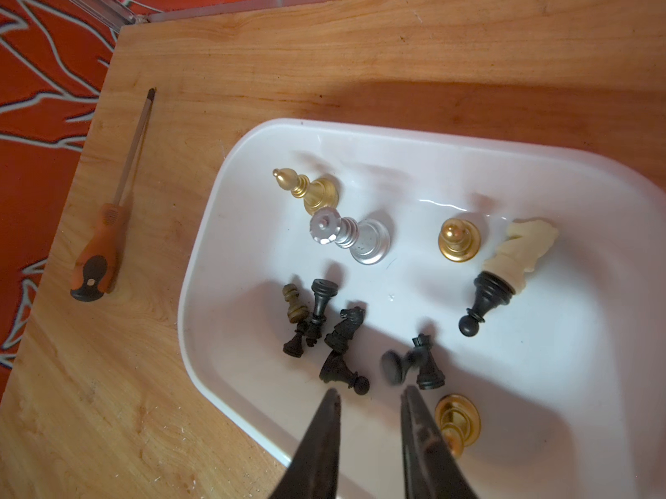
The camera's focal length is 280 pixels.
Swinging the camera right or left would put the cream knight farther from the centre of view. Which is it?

left

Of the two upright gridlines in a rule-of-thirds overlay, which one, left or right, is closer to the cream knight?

right

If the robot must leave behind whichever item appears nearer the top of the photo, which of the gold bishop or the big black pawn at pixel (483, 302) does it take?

the big black pawn

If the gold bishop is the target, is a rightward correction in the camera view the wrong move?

yes

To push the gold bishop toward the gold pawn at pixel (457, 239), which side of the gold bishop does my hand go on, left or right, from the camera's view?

left

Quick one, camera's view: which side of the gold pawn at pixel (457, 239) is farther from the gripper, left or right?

right

